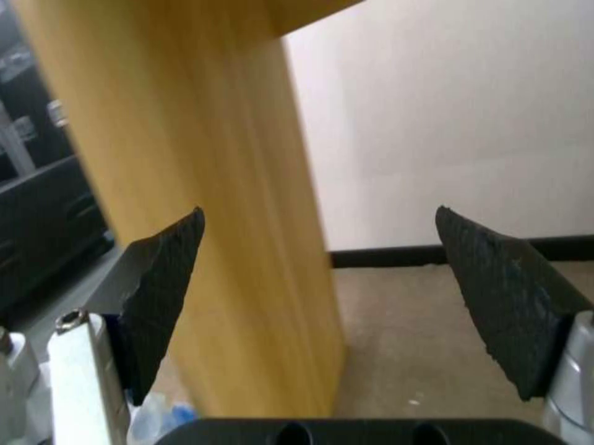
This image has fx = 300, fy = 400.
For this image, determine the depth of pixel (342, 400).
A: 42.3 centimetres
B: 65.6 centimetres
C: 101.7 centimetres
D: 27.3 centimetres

B: 65.6 centimetres

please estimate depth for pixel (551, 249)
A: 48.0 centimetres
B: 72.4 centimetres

B: 72.4 centimetres

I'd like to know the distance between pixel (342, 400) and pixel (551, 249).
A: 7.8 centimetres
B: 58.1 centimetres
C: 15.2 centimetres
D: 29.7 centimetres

B: 58.1 centimetres

